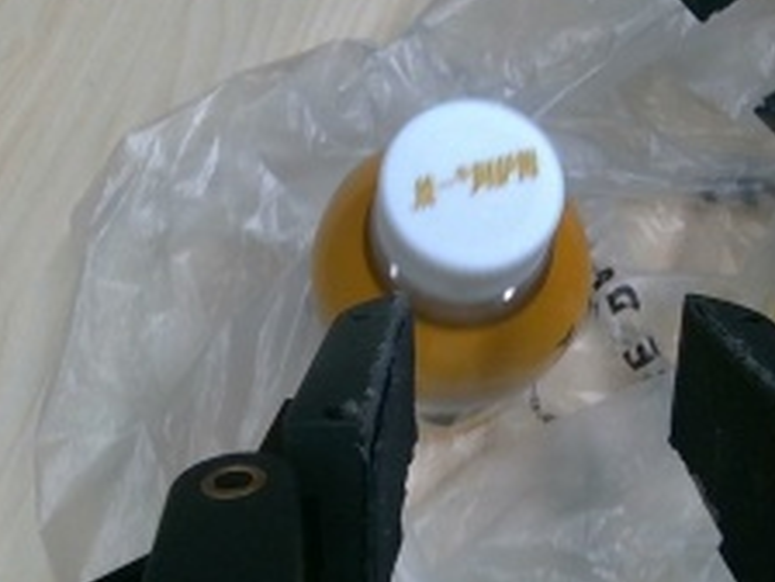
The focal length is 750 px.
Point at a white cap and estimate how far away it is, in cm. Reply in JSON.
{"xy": [468, 199], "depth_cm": 11.7}
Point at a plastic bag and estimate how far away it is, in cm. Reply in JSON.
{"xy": [721, 216], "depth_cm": 29.6}
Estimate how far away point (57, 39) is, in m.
0.290
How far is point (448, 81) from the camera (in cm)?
24.5
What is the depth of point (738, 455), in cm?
8.3
